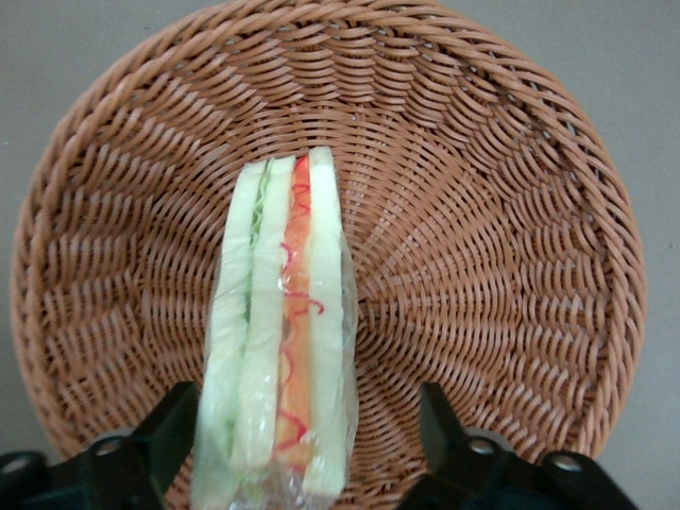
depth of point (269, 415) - 127 millimeters
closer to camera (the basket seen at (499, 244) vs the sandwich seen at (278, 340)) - the sandwich
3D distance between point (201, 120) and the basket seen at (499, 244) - 170 millimeters
